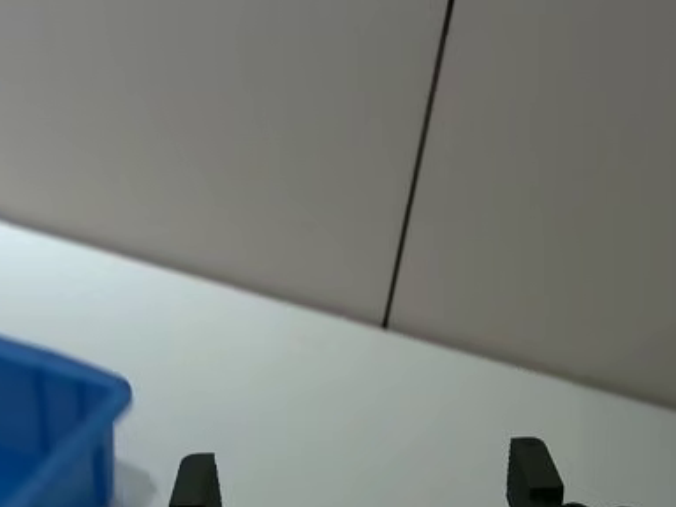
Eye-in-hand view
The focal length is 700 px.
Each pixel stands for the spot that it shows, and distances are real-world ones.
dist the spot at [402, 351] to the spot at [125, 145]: 27.4 cm
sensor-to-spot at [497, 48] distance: 44.8 cm
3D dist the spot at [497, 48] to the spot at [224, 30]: 19.0 cm
